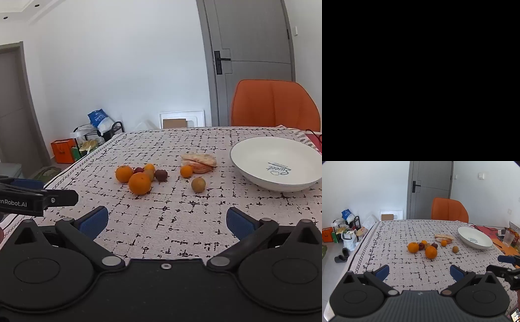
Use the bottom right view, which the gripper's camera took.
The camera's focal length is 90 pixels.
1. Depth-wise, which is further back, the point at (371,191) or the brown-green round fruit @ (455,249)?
point at (371,191)
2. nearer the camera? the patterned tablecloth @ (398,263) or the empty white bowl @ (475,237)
patterned tablecloth
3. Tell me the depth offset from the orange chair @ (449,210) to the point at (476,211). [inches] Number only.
6
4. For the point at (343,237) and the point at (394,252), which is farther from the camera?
point at (343,237)
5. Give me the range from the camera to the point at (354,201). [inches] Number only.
53
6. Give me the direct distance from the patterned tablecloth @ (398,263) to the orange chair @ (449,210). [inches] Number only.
34
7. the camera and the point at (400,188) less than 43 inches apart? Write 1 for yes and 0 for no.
0
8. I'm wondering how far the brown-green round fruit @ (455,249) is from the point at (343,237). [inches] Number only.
72
